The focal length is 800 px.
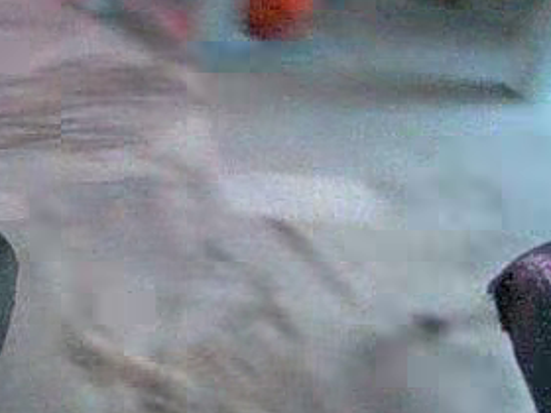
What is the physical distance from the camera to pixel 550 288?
0.313 ft

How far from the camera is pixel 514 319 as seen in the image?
10.8 cm

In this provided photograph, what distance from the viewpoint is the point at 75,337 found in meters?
0.997

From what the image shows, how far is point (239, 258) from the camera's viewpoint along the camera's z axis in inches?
46.14

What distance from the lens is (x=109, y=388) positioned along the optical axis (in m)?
0.952

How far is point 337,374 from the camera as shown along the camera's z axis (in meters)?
1.049

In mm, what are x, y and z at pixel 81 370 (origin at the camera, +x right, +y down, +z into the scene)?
(-239, 203, 962)

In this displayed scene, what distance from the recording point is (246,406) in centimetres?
98.0

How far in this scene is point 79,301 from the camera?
3.421 ft

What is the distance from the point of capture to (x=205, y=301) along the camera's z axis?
109.3 cm
